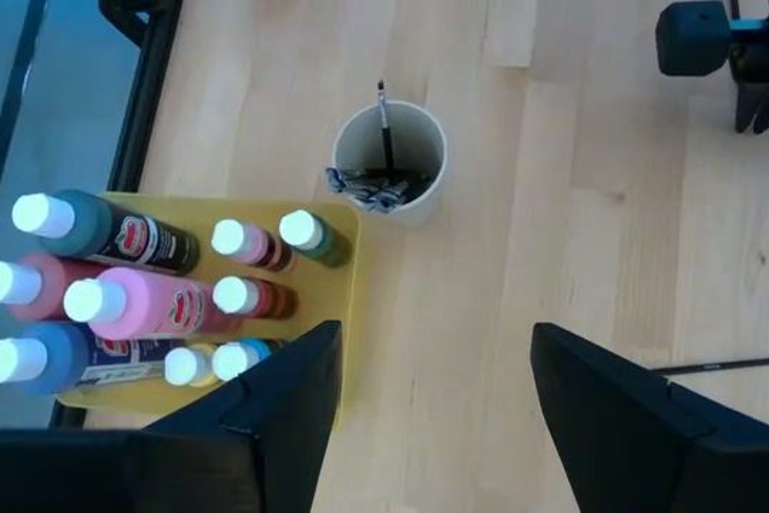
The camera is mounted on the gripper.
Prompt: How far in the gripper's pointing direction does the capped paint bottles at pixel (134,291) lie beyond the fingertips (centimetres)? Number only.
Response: 18.5

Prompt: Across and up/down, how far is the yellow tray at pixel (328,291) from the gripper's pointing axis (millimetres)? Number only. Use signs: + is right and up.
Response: -72, -119

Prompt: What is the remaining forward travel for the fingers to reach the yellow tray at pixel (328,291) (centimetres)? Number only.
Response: 30.0

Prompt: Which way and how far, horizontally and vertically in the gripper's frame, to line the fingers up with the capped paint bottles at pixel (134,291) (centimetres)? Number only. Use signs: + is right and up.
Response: -18.4, -6.9

